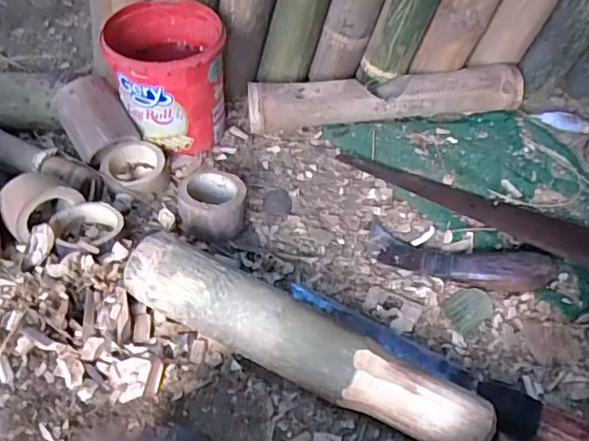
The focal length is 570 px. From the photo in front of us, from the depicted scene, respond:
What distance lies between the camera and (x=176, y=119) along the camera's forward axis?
0.691m

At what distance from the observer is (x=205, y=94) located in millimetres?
695

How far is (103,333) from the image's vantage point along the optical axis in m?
0.553

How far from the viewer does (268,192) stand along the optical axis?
0.719 metres

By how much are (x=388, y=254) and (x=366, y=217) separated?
2.55 inches

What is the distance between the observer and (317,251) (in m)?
0.664

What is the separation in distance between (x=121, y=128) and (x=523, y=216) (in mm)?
515

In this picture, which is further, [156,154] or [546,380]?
[156,154]

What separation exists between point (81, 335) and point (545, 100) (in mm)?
763

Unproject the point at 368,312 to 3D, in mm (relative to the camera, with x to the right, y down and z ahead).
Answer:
(80, 99, 612)

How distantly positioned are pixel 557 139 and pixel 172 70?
56.8 cm

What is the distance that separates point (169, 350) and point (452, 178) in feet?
1.392

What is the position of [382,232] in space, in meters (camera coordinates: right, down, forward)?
(0.108, 0.015, 0.698)

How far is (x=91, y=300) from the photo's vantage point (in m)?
0.557

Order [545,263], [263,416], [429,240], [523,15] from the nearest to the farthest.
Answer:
[263,416], [545,263], [429,240], [523,15]

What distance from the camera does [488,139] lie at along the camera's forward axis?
814 mm

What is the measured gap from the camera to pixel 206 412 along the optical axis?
21.24 inches

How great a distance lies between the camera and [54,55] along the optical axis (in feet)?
2.906

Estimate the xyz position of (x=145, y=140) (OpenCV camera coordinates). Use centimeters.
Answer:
(-19.1, -10.3, 72.7)

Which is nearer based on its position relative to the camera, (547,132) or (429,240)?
(429,240)

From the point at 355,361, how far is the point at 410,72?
1.628 ft

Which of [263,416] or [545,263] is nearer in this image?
[263,416]

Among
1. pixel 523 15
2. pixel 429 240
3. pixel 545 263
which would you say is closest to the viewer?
pixel 545 263
